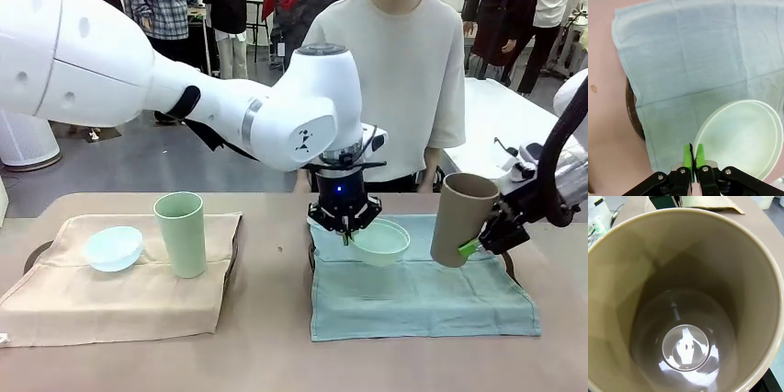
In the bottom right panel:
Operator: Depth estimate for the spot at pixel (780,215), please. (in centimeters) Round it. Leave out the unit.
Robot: 195
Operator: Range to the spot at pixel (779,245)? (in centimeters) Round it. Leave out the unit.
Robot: 36
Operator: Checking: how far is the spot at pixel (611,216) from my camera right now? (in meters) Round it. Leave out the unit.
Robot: 0.69
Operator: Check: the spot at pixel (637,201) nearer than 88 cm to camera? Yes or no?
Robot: Yes.
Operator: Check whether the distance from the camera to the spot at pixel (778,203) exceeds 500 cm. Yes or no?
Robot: No.
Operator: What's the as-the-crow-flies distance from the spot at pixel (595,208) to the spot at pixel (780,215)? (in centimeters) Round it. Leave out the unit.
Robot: 268
